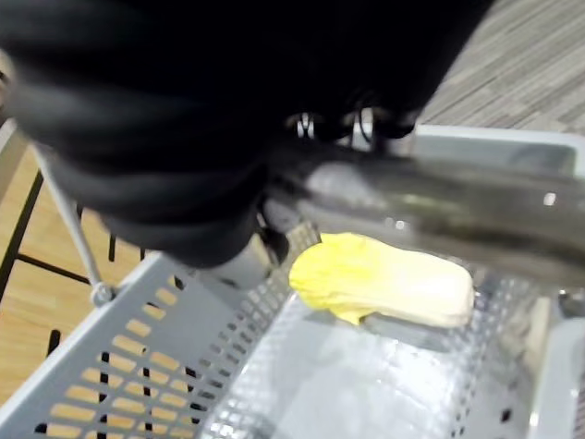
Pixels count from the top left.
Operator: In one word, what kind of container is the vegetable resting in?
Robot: Basket
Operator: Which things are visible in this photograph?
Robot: A yellow and white leafy vegetable, a grey perforated basket, and black and metallic gripper parts are visible above a floor.
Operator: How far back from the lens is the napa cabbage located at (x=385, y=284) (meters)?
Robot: 0.271
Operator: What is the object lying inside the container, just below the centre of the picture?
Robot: A yellow and white napa cabbage
